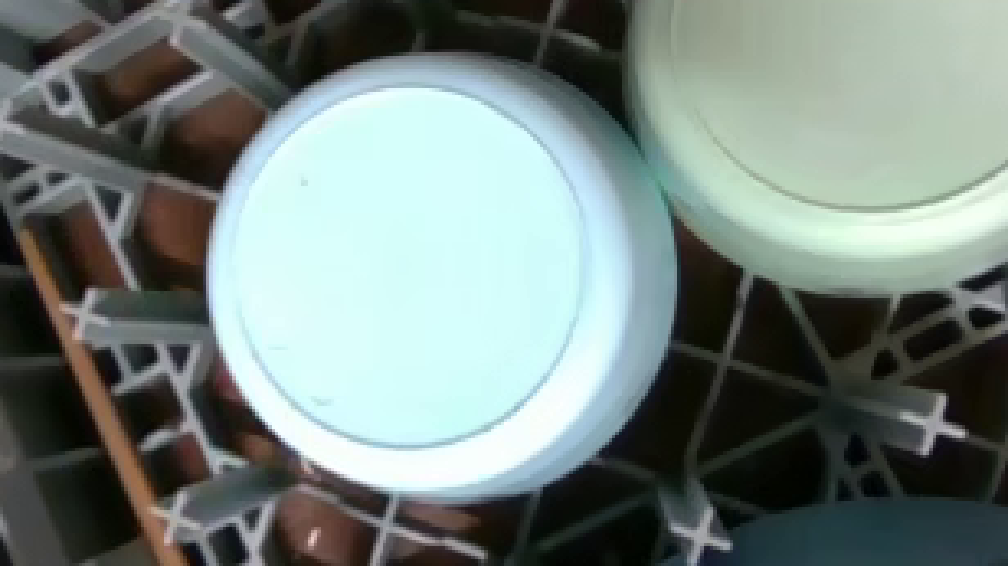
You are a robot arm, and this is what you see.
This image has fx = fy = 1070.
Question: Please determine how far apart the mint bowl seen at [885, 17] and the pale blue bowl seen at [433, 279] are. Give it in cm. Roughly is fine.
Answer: 11

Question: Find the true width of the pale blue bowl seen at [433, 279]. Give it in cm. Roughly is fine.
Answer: 11

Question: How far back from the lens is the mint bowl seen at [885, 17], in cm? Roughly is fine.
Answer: 22

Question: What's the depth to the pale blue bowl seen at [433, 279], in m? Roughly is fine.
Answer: 0.23

